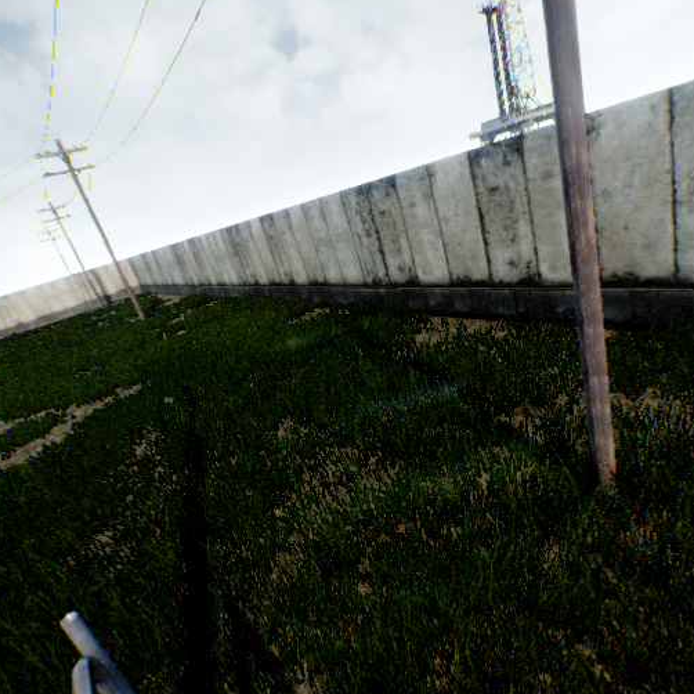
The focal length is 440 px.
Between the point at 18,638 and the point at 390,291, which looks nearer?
the point at 18,638

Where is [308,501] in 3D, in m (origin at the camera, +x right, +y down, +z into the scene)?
(-0.51, 2.08, 5.91)

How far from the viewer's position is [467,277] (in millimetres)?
10658

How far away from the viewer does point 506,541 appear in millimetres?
4067

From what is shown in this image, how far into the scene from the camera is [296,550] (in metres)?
5.17

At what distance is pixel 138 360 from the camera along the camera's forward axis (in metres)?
15.4

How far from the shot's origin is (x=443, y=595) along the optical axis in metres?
3.77

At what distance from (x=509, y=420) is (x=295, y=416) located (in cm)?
404

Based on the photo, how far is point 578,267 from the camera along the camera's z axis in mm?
3781

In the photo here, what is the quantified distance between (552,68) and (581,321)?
80.3 inches

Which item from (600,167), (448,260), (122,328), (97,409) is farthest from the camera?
(122,328)

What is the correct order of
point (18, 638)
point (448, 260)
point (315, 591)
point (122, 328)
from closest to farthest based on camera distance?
point (315, 591) < point (18, 638) < point (448, 260) < point (122, 328)

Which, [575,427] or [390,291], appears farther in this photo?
[390,291]

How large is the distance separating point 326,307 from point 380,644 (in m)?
14.0

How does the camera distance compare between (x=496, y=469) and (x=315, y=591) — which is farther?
(x=496, y=469)

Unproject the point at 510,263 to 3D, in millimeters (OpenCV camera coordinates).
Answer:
(3548, -1796, 9524)

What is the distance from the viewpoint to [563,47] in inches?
128

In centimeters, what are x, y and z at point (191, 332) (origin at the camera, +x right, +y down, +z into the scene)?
(-654, -58, 1891)

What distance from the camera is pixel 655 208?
6.94m

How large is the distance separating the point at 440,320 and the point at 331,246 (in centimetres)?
512

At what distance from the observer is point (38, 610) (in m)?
4.86

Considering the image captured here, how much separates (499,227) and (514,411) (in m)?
4.49

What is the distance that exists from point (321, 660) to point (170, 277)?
114 feet
